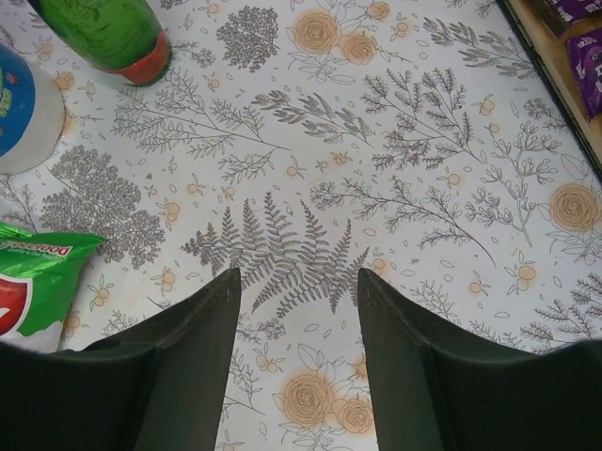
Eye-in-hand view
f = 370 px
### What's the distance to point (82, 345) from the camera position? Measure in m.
Approximately 0.318 m

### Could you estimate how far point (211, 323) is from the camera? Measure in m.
Approximately 0.100 m

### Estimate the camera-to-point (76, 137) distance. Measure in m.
Approximately 0.336 m

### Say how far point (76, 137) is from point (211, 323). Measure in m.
Approximately 0.317 m

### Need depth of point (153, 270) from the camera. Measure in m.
Approximately 0.318 m

